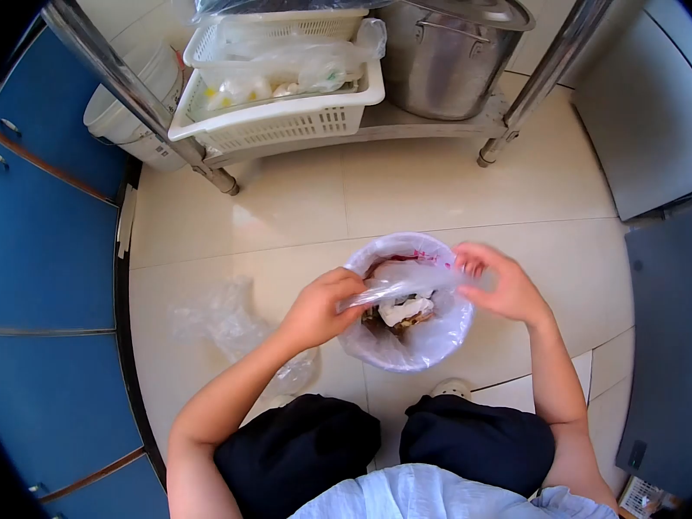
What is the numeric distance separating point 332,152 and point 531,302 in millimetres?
579

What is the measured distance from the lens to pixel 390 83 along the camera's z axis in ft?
1.449

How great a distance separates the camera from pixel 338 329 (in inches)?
12.34

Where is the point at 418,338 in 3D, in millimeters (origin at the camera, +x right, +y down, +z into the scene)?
(120, 132, 421)

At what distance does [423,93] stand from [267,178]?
0.457 meters

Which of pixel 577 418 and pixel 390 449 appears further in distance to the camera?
pixel 390 449

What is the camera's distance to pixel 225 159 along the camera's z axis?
48.7 centimetres

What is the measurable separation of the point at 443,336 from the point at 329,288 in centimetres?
20.4

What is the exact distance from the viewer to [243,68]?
1.000ft

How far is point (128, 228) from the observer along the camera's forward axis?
0.654 m

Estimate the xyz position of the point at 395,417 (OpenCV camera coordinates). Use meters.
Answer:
(0.110, 0.372, 0.539)

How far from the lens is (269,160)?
2.185ft

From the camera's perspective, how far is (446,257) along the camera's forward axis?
397 mm

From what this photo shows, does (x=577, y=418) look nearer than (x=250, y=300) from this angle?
Yes

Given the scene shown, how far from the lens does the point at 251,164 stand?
66.4 cm

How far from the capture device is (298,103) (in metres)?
0.323

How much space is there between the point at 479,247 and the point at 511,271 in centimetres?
5.0

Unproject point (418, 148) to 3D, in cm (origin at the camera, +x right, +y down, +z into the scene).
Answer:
(19.2, -29.9, 65.3)

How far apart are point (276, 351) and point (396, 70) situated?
51.3cm

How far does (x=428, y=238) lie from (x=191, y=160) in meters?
0.489
